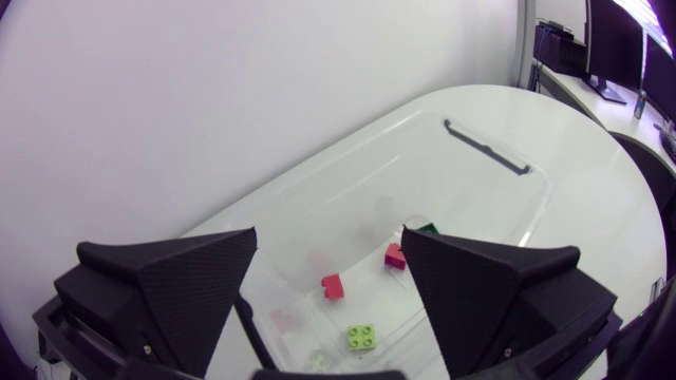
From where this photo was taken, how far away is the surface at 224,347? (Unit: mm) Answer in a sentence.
The surface at 224,347 is at a depth of 255mm.

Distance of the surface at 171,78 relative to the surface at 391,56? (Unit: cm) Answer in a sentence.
distance from the surface at 391,56 to the surface at 171,78 is roughly 49.2cm

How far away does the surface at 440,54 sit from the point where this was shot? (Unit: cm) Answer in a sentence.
From the viewpoint of this photo, the surface at 440,54 is 64.4cm away.

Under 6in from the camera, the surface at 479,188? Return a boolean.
False

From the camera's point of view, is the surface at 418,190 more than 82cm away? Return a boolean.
False

